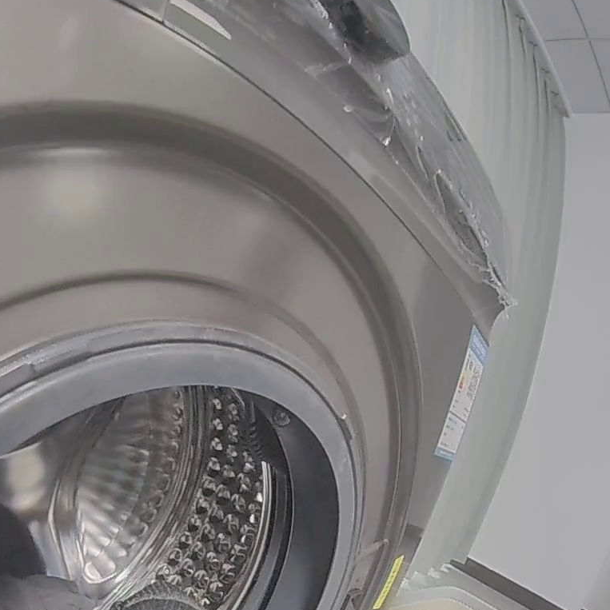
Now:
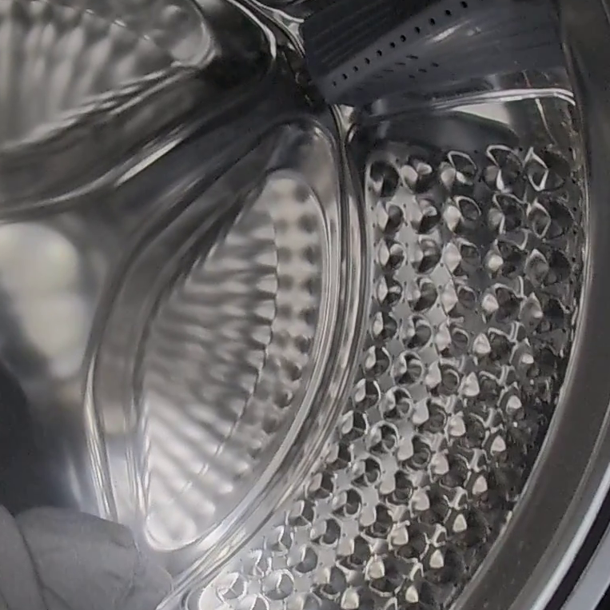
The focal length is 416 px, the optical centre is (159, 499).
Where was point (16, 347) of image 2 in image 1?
[15, 501]
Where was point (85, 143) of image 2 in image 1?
hidden
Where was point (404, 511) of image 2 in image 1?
[221, 559]
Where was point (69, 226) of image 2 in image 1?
[36, 443]
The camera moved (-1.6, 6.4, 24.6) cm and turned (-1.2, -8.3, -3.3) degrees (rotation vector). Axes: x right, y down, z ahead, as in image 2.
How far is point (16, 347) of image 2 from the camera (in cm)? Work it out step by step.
Match in image 1: (15, 501)
Lens distortion: too large to triangulate
Estimated depth ~ 19.8 cm
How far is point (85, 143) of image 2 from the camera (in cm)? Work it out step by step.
Match in image 1: hidden, so can't triangulate
Estimated depth ~ 17.0 cm
